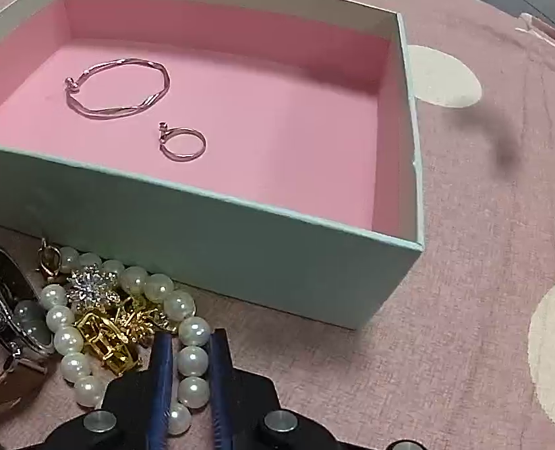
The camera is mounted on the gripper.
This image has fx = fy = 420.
need distance the surface at (114, 433) to the box at (193, 215)
a) 18 mm
b) 38 mm
c) 26 mm
d) 56 mm
d) 56 mm

need distance the pink spotted cloth at (531, 255) to the sparkly flower brooch at (92, 285)
a) 381 mm
b) 179 mm
b) 179 mm

need distance the surface at (14, 133) to the surface at (469, 404)
a) 224 mm
b) 107 mm
a) 224 mm

need distance the surface at (235, 27) to the surface at (355, 111)
a) 22 mm
b) 12 mm
c) 79 mm
d) 42 mm
c) 79 mm

need distance the surface at (232, 143) to the surface at (441, 418)
a) 138 mm
b) 84 mm
a) 138 mm

The surface at (114, 433) is how far from the camera?
a) 16 mm
b) 8 mm
c) 33 mm
d) 70 mm
d) 70 mm

In terms of distance to the camera, which is greater: the box at (193, 215) or the pink spotted cloth at (531, 255)?
a) the pink spotted cloth
b) the box
a) the pink spotted cloth

